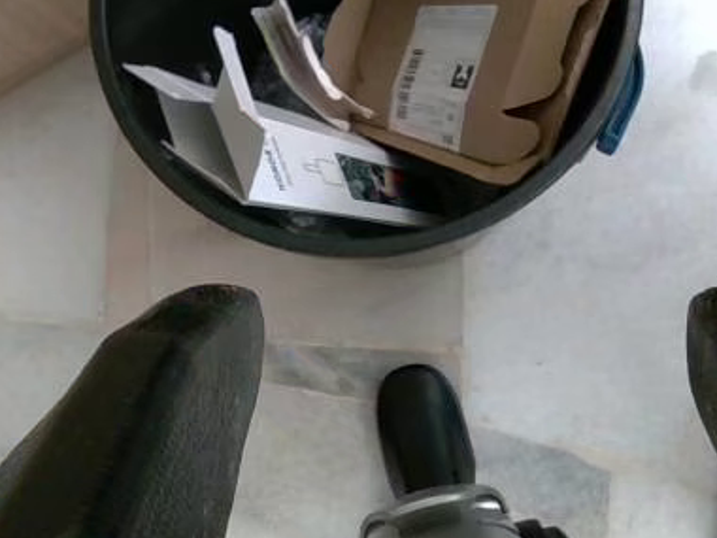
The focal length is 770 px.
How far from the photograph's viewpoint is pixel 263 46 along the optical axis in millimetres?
587

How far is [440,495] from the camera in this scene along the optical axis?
319mm

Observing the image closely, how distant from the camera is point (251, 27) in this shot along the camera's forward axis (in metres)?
0.574

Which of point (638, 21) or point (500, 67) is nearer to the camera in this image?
point (638, 21)

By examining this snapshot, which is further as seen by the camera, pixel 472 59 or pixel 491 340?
pixel 491 340

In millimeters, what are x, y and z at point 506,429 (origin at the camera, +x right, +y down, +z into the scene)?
(123, 133, 632)

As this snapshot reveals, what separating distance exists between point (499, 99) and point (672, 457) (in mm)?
349

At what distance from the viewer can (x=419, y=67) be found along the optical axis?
527 mm

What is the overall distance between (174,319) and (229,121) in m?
0.327

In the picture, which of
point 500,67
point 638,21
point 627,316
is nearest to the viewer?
point 638,21

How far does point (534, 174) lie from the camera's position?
383mm

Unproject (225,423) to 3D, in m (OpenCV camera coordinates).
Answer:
(-0.015, 0.018, 0.089)

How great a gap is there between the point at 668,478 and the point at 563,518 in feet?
0.304

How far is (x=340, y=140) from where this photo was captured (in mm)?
508

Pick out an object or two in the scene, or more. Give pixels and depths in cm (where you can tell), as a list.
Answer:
- white carton (274, 151)
- brown cardboard box (472, 38): 48.1 cm

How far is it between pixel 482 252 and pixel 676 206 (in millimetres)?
174

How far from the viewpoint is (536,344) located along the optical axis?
63.8 cm

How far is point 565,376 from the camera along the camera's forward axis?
2.072ft
